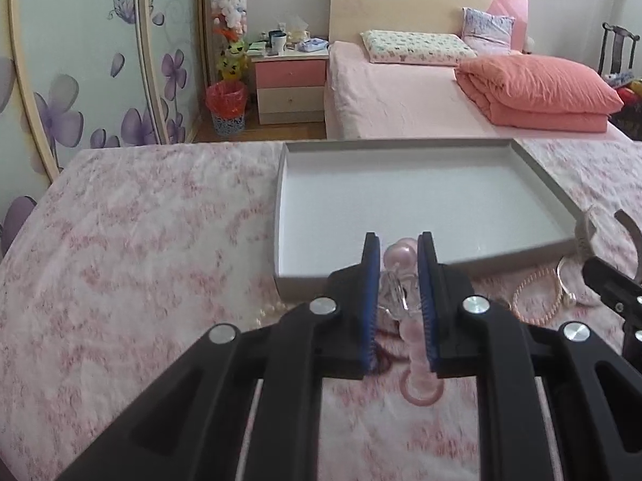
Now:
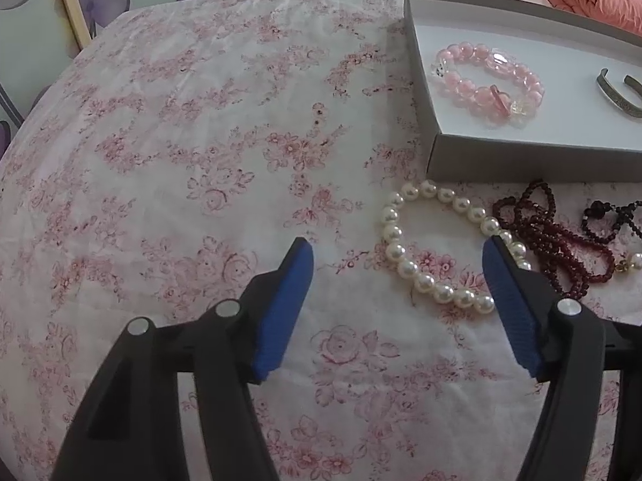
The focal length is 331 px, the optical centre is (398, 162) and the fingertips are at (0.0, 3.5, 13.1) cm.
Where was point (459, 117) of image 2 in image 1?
[306, 259]
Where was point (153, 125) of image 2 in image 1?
[117, 261]
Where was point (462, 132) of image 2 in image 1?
[300, 272]
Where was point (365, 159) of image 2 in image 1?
[246, 288]
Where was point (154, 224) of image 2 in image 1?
[125, 327]
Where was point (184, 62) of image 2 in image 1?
[133, 212]
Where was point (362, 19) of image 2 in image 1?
[255, 173]
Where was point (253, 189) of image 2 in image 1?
[181, 307]
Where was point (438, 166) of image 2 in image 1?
[284, 293]
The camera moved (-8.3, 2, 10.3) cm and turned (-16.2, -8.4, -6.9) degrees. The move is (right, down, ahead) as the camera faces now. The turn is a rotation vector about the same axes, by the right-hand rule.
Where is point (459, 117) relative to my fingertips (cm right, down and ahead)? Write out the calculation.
In image 1: (306, 259)
Lens distortion: too large to triangulate
Depth ≈ 21.1 cm
Right of the camera = (x - centre x) · depth / focal length = (459 - 398) · 21.1 / 331 = 3.9 cm
Down from the camera = (y - centre y) · depth / focal length = (117 - 162) · 21.1 / 331 = -2.9 cm
From the fingertips = (right, down, depth) - fingertips = (3.9, -2.9, 21.1) - (0.0, 3.5, 13.1) = (3.9, -6.4, 8.0) cm
Would the fingertips close on that exact spot? no
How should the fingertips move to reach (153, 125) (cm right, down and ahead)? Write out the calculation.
In image 1: (117, 261)
Lens distortion: too large to triangulate
Depth ≈ 18.3 cm
Right of the camera ≈ -17.2 cm
Down from the camera ≈ -2.6 cm
From the fingertips = (right, down, depth) - fingertips = (-17.2, -2.6, 18.3) - (0.0, 3.5, 13.1) = (-17.2, -6.1, 5.2) cm
Would the fingertips close on that exact spot? no
